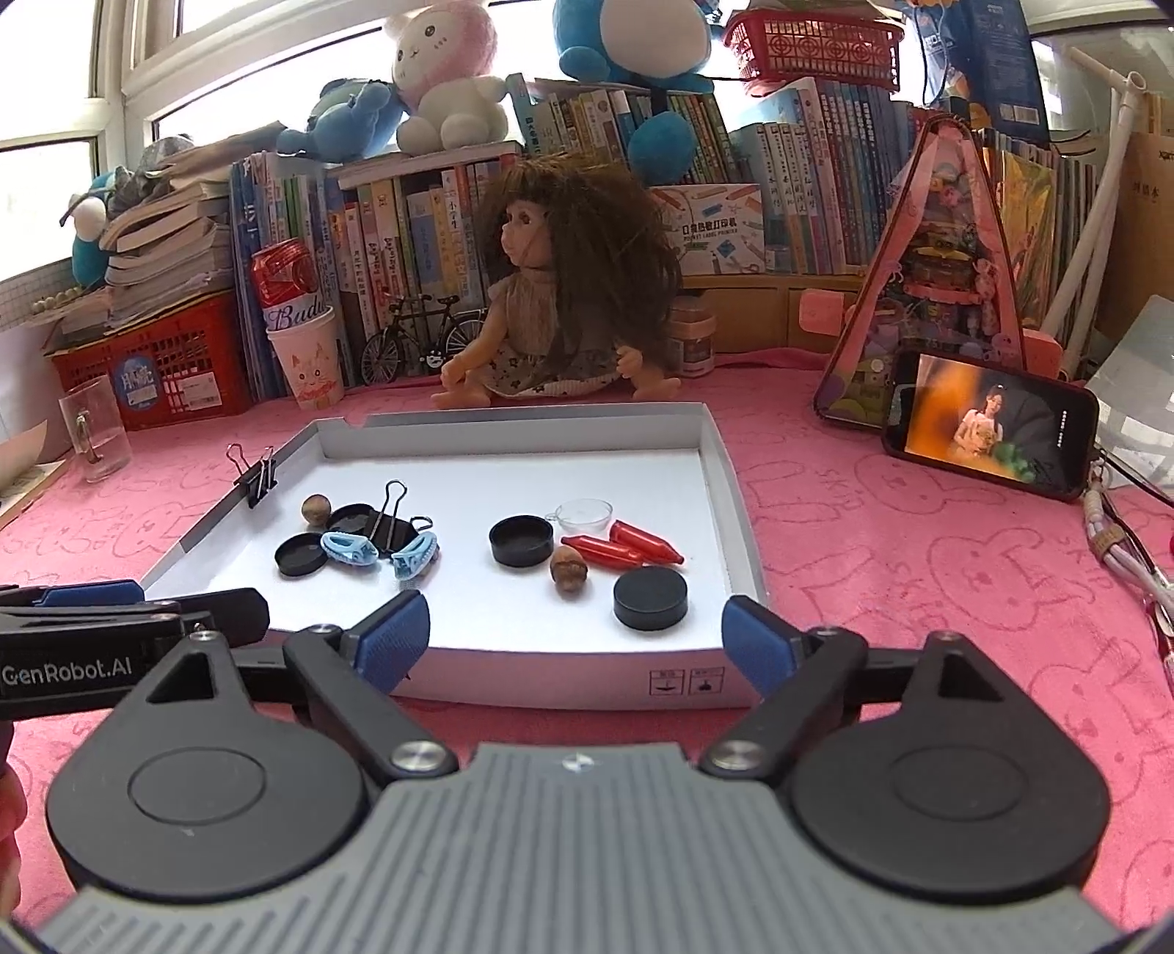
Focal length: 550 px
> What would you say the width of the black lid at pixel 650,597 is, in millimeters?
It measures about 32 mm.
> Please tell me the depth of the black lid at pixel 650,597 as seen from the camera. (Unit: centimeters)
I'd estimate 23 cm.
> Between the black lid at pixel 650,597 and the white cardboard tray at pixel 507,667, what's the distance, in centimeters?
~8 cm
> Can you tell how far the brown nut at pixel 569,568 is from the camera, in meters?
Roughly 0.25 m.
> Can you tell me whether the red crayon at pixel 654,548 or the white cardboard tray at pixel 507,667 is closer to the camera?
the white cardboard tray
